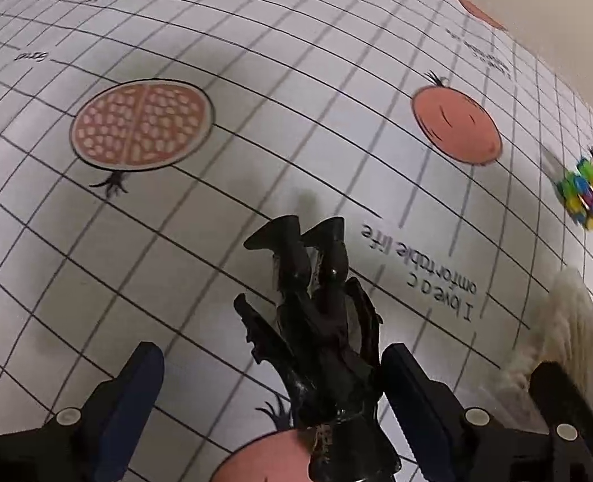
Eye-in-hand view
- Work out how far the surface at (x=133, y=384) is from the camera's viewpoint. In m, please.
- Approximately 0.080 metres.
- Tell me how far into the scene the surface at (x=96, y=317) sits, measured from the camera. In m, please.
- Approximately 0.116 metres.
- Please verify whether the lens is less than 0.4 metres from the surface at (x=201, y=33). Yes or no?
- Yes.
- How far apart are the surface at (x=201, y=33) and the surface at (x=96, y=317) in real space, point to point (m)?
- Approximately 0.168 metres.
